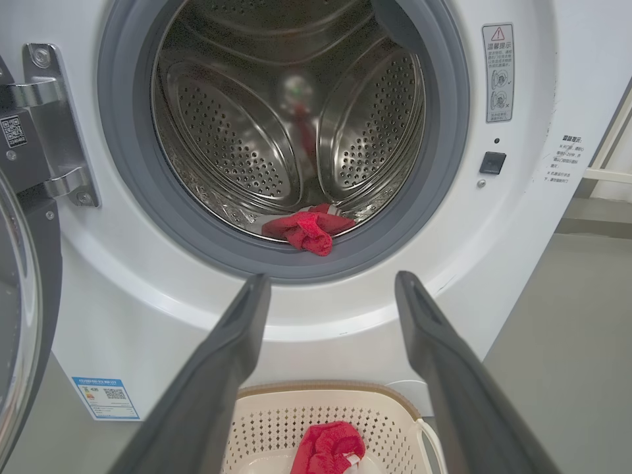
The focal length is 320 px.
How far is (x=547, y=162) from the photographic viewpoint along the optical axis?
0.998 feet

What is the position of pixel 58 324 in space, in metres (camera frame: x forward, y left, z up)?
(0.387, 0.311, -0.107)

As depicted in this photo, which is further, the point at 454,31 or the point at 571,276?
the point at 571,276

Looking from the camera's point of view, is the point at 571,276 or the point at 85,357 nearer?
the point at 85,357

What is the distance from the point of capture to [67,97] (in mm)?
278

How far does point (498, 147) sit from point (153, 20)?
32.6 cm

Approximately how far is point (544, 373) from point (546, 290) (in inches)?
14.58

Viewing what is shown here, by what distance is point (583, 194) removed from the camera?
145.0 centimetres

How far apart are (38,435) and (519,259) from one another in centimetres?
76.0

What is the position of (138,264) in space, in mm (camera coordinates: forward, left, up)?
(368, 200, -32)

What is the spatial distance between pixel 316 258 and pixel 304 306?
0.220ft

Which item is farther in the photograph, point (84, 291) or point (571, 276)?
point (571, 276)

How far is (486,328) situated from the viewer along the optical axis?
420 millimetres

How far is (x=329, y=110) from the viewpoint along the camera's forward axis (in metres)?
0.64

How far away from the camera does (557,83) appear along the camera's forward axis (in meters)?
0.27

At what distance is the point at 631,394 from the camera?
24.24 inches

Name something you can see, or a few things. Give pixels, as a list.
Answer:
- grey ring (305,268)

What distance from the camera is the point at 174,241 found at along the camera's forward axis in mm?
357
